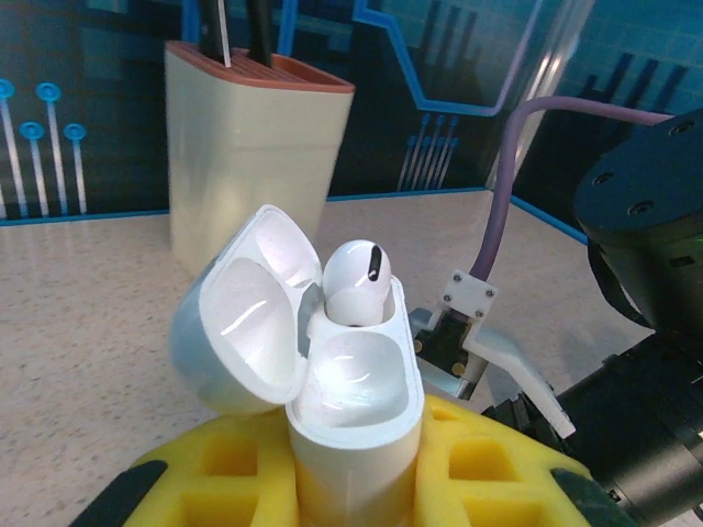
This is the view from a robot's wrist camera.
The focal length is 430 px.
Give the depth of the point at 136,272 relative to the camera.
The z-distance from the camera to the point at 136,272 is 41.2 cm.
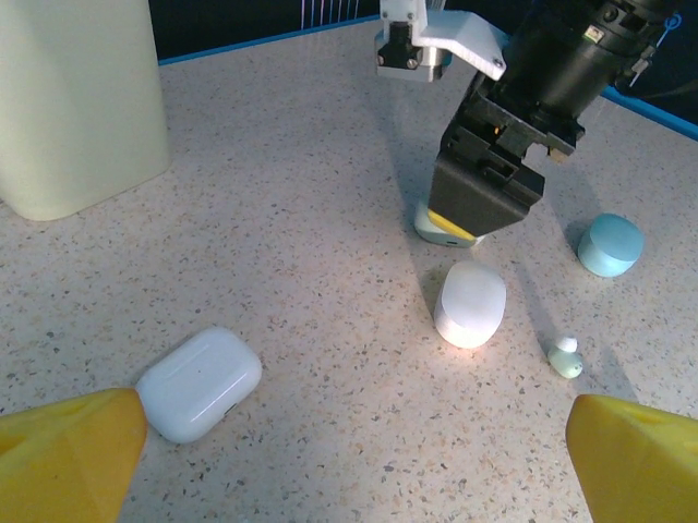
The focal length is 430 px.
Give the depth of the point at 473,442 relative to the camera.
The z-distance from the camera to the point at 473,442 is 23.1 cm.
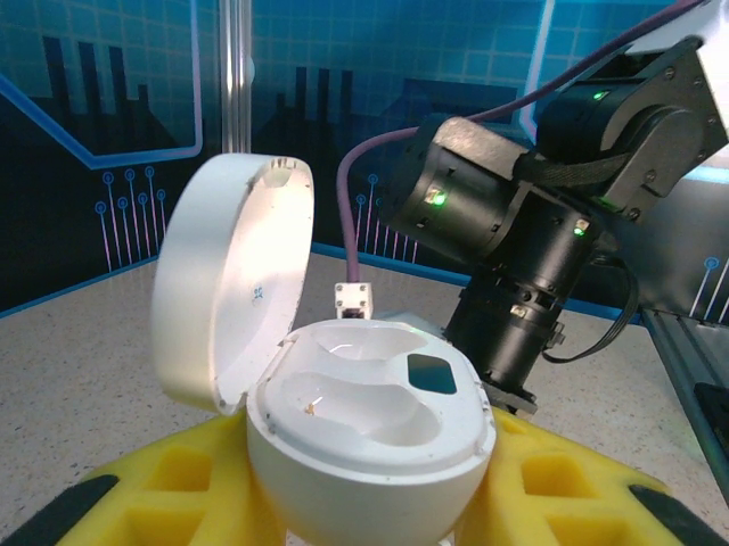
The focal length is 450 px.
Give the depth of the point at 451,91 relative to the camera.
The z-distance from the camera to the point at 451,91 is 67.8 cm.
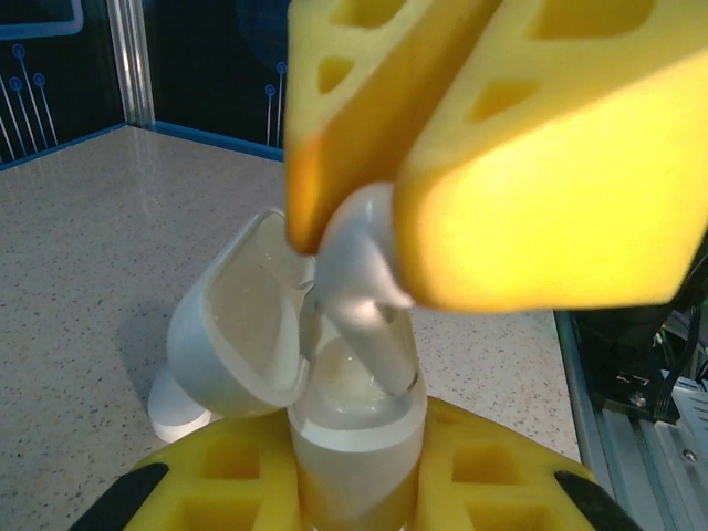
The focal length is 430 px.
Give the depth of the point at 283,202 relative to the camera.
The z-distance from the camera to the point at 283,202 is 58.8 cm.
